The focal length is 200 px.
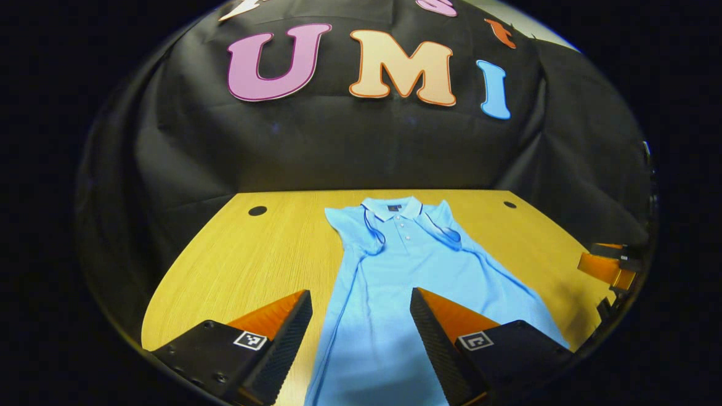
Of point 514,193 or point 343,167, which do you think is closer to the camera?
point 343,167

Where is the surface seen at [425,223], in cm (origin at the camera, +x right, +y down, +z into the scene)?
(14.2, 5.0, 41.6)

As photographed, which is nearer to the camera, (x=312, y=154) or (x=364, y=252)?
(x=364, y=252)

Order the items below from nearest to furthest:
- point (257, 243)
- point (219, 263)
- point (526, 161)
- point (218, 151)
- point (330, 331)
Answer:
point (330, 331) < point (219, 263) < point (257, 243) < point (218, 151) < point (526, 161)

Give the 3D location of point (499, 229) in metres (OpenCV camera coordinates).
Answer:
(0.355, 0.073, 0.409)

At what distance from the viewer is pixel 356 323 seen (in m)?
0.209

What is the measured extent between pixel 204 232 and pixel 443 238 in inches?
21.43

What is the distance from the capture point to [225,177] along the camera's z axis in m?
0.529

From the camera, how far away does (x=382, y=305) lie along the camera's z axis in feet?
0.776

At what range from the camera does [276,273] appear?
0.932 ft

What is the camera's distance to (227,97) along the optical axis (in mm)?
394

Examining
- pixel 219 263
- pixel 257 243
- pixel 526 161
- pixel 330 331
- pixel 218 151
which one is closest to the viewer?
pixel 330 331

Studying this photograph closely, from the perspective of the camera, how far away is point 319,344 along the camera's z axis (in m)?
0.174

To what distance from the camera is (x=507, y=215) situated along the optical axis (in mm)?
472

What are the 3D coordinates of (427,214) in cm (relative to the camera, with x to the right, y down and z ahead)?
(16.9, 3.1, 47.6)

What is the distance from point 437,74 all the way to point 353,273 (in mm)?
648

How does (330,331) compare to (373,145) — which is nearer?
(330,331)

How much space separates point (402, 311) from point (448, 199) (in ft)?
1.447

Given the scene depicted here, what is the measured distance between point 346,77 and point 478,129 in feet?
1.540

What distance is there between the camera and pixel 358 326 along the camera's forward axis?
0.670 feet

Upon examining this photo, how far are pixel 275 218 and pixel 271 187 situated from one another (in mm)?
182

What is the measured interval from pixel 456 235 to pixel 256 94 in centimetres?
63.5

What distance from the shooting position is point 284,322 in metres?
0.088
